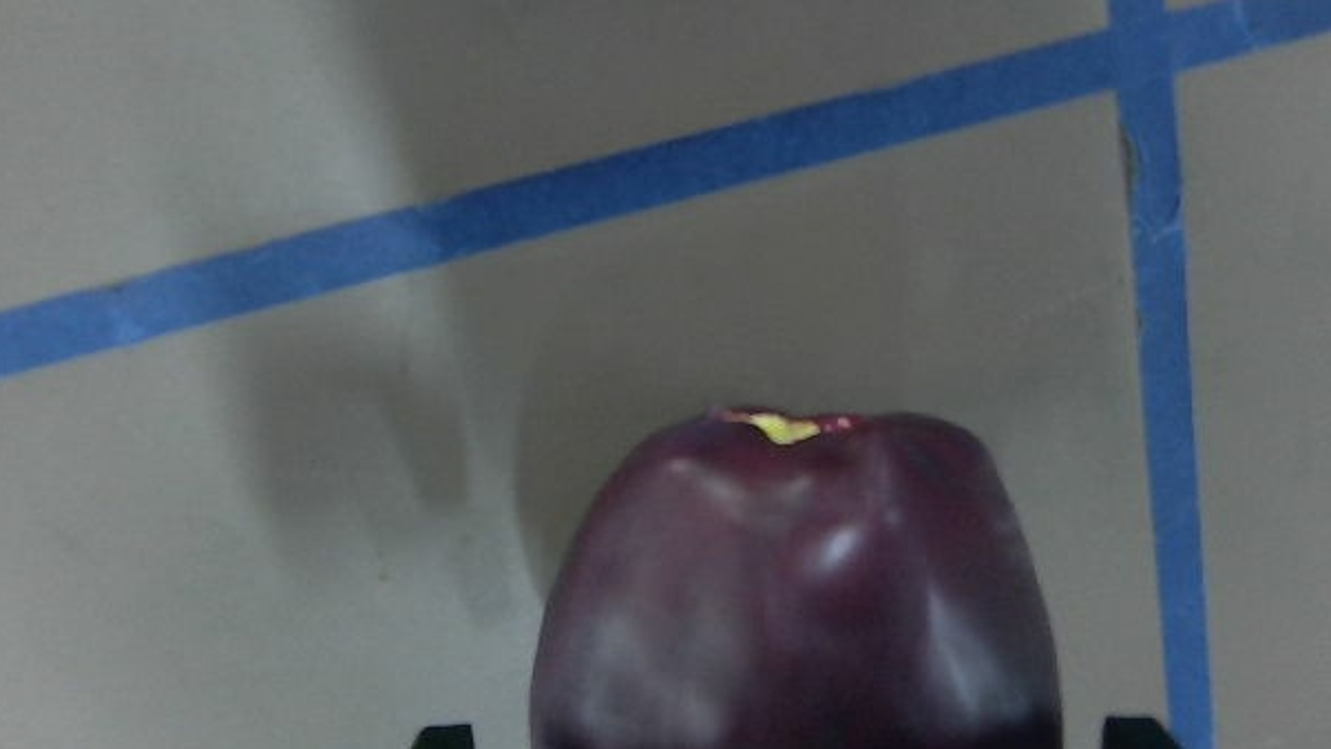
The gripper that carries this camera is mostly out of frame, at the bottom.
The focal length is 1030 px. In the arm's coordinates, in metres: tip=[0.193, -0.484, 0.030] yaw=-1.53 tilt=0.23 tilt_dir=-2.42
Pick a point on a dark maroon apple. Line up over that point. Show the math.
Dark maroon apple: pixel (797, 639)
Spot straight below the gripper: (781, 742)
Offset right in the picture ≈ -0.002 m
Offset up in the picture ≈ 0.027 m
Picture right, in the arm's axes = (cos(yaw), sin(yaw)) = (cos(-1.53), sin(-1.53)) = (0.041, -0.999)
Picture up, in the arm's axes = (-sin(yaw), cos(yaw)) = (0.999, 0.041)
Move = offset right × picture right + offset up × picture up = -0.002 × (0.041, -0.999) + 0.027 × (0.999, 0.041) = (0.027, 0.003) m
Goal = tip + move = (0.193, -0.484) + (0.027, 0.003) = (0.220, -0.481) m
Distance to move = √(0.027² + 0.003²) = 0.027 m
Lined up before moving (within 0.02 m)? 0.027 ≥ 0.02, so no
